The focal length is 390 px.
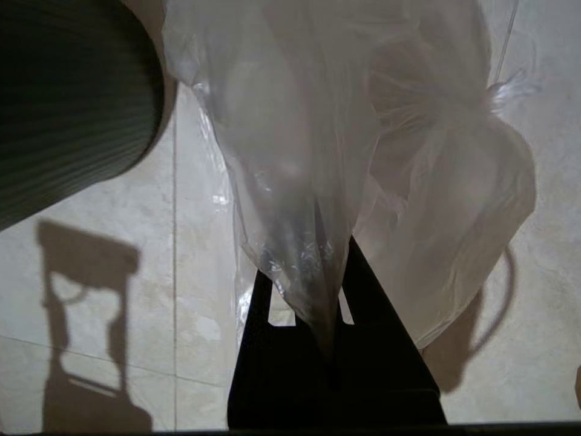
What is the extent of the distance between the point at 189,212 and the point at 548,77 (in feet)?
1.208

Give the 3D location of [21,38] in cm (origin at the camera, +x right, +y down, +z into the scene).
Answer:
(-15.3, -10.2, 21.4)

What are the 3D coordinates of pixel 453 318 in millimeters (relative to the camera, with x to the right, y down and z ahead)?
(172, 106, 419)

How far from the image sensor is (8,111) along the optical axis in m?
0.203

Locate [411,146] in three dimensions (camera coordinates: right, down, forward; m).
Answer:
(0.093, -0.056, 0.307)

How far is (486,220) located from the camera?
347 millimetres

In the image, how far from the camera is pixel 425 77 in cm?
30.2

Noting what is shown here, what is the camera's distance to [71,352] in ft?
1.781

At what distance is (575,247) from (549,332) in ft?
0.318

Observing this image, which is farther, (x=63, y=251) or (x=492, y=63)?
(x=63, y=251)

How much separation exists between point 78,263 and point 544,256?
1.740 feet

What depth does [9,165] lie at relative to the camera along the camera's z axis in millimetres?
215

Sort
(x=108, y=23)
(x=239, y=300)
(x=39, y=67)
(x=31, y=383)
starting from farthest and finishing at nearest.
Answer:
(x=31, y=383)
(x=239, y=300)
(x=108, y=23)
(x=39, y=67)

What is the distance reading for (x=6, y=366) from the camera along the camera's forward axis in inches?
22.60

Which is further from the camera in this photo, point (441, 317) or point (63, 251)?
point (63, 251)

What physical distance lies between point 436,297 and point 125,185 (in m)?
0.351

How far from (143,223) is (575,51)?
452mm

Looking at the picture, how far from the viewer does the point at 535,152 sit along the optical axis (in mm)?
361

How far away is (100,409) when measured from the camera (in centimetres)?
57.1

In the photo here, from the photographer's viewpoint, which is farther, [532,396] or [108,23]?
[532,396]

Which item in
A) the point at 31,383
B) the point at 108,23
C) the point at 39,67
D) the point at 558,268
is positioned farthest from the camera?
the point at 31,383

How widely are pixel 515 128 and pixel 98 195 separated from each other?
44.1 cm

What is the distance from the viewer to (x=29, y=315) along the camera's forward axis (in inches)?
20.95
